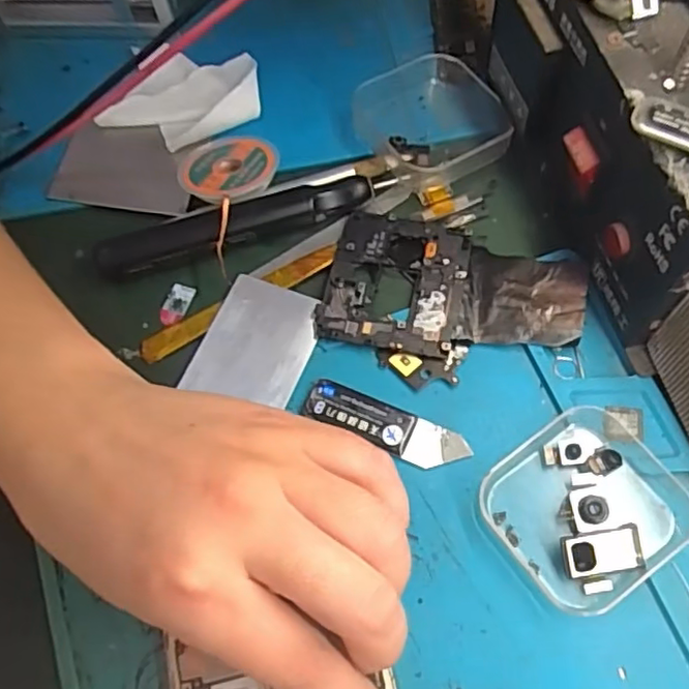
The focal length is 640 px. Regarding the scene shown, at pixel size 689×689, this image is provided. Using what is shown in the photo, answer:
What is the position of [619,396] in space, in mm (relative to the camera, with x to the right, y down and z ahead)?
(111, 21, 251)

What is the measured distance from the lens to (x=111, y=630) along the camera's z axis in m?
0.23

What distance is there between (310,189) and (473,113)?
9.5cm

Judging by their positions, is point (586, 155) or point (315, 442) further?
point (586, 155)

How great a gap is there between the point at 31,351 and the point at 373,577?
0.14 m

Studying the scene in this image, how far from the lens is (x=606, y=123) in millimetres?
232

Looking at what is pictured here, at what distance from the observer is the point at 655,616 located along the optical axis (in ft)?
0.70

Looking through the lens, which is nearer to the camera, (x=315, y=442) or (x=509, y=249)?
(x=315, y=442)

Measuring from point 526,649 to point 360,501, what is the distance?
0.298 ft

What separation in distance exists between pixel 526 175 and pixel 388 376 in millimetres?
118

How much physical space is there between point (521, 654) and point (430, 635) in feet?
0.11

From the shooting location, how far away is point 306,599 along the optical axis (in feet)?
0.56

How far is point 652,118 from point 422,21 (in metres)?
0.20

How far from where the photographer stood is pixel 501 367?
0.27m

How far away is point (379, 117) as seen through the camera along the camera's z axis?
0.32m

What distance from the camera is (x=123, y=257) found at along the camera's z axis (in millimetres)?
293

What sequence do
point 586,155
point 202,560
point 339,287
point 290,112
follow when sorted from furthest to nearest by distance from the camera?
point 290,112 → point 339,287 → point 586,155 → point 202,560

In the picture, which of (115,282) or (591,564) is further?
(115,282)

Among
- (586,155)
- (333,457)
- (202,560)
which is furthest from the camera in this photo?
(586,155)

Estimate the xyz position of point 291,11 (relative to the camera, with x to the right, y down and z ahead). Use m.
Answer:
(-0.026, -0.174, 0.367)

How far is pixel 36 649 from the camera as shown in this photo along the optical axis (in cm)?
23.0

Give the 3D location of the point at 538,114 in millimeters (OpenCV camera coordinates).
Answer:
(81, -94, 273)

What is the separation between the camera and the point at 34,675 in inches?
8.93
